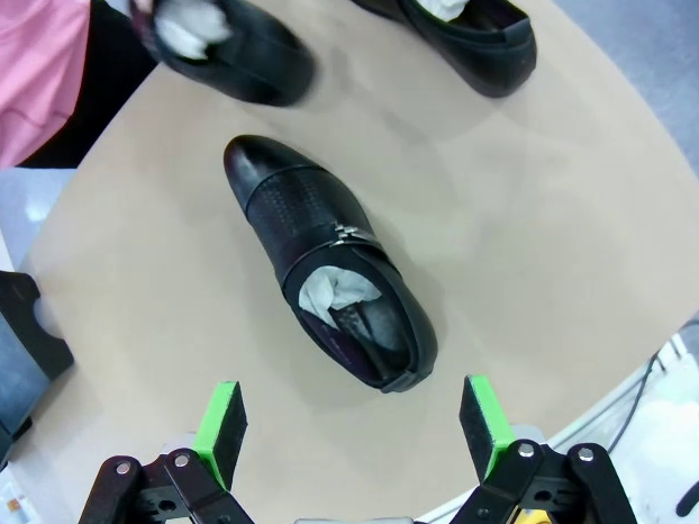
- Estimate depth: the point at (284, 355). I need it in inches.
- ~15.6 in
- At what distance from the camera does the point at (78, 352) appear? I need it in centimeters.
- ~47.1 cm
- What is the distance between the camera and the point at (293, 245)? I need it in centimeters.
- ~30.5 cm
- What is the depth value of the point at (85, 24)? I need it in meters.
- ~0.423 m
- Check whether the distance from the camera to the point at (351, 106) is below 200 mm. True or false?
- false
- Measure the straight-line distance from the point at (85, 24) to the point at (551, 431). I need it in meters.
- ~0.768 m
